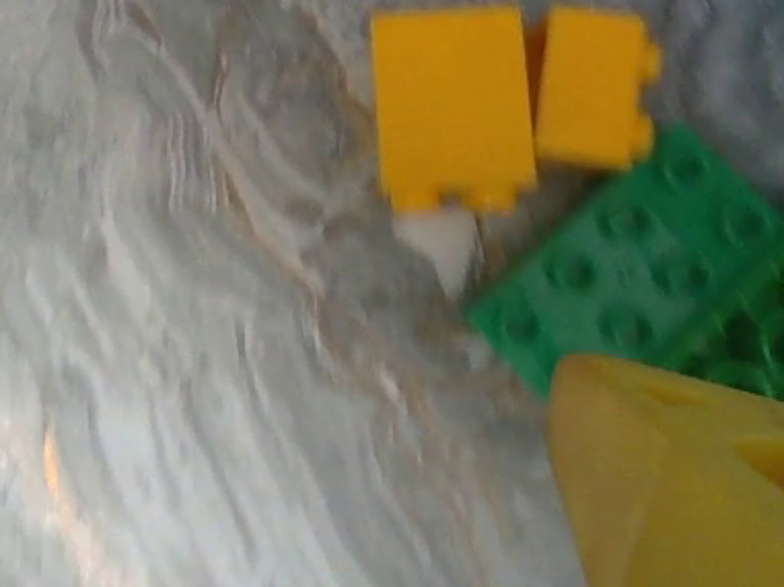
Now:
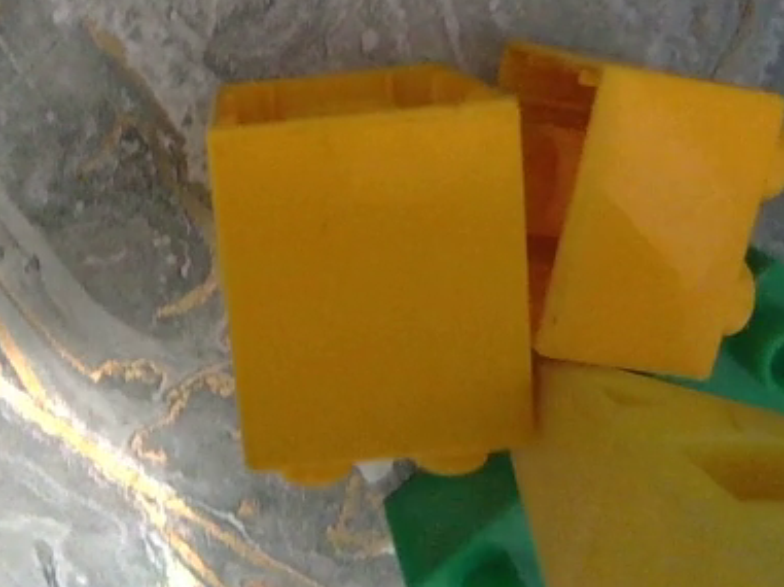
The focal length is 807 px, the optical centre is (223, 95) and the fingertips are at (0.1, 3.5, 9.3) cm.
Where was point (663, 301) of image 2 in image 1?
[594, 112]
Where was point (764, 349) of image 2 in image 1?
[665, 162]
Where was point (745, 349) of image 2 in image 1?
[657, 165]
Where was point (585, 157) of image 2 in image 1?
[551, 40]
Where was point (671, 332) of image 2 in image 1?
[599, 127]
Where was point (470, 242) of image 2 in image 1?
[497, 73]
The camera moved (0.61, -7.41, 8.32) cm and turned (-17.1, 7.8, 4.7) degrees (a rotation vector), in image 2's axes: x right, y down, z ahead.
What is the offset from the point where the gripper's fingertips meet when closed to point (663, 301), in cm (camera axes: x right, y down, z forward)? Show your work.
In image 1: (594, 112)
Lens distortion: small
With the camera's turn undone = (594, 112) rotated by (17.1, -7.8, -4.7) degrees = (471, -156)
Shift in y = -156 - 301 = -457 px
Pixels from centre = -156 - 95 = -251 px
Depth = (focal length * move down - pixels from centre * move ahead) / shift = (807 * (-7.41) - (-251) * 8.32) / (-457) = (-5979.87 - (-2088.32)) / (-457) = -3891.55 / (-457) = 8.5 cm
Right of the camera = (x - centre x) * depth / focal length = (663 - 223) * 8.5 / 807 = 4.6 cm
Down from the camera = (y - centre y) * depth / focal length = (301 - 95) * 8.5 / 807 = 2.2 cm
From the fingertips = (right, down, depth) - fingertips = (4.6, 2.2, 8.5) - (0.1, 3.5, 9.3) = (4.5, -1.3, -0.8) cm
Would closing now pinch that exact spot? maybe
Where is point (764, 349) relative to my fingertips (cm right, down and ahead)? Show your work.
In image 1: (665, 162)
Lens distortion: small
With the camera's turn undone = (665, 162) rotated by (17.1, -7.8, -4.7) degrees = (534, -110)
Shift in y = -110 - 349 = -459 px
Pixels from centre = -110 - 95 = -205 px
Depth = (focal length * move down - pixels from centre * move ahead) / shift = (807 * (-7.41) - (-205) * 8.32) / (-459) = (-5979.87 - (-1705.6)) / (-459) = -4274.27 / (-459) = 9.3 cm
Right of the camera = (x - centre x) * depth / focal length = (764 - 223) * 9.3 / 807 = 6.2 cm
Down from the camera = (y - centre y) * depth / focal length = (349 - 95) * 9.3 / 807 = 2.9 cm
From the fingertips = (right, down, depth) - fingertips = (6.2, 2.9, 9.3) - (0.1, 3.5, 9.3) = (6.1, -0.6, 0.0) cm
Would closing now pinch that exact spot? no
